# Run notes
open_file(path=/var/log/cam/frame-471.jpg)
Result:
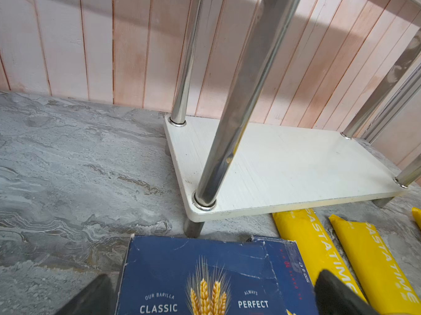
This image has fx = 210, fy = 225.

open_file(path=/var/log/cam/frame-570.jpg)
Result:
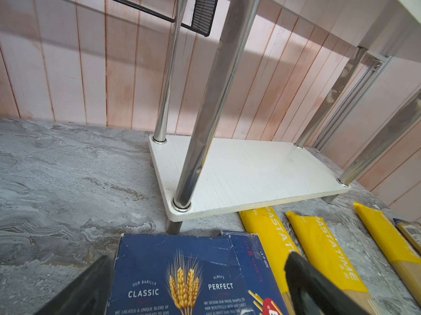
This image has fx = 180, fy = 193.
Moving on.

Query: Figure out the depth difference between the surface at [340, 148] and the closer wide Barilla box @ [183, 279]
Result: 60.3 cm farther.
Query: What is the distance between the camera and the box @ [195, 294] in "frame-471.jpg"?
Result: Approximately 16.4 cm.
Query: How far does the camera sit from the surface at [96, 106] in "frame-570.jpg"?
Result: About 43.2 cm.
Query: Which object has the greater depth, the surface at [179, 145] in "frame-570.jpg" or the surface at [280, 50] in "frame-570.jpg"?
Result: The farther one is the surface at [280, 50] in "frame-570.jpg".
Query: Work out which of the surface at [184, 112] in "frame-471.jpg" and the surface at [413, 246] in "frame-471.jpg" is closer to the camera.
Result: The surface at [184, 112] in "frame-471.jpg" is closest.
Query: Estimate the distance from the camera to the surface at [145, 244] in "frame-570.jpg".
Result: It's roughly 18.9 cm from the lens.
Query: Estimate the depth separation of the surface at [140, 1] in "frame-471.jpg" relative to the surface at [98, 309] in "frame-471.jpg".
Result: The surface at [140, 1] in "frame-471.jpg" is 30.5 cm farther back.
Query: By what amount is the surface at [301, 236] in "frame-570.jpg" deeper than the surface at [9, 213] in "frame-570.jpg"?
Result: Around 12.8 cm deeper.
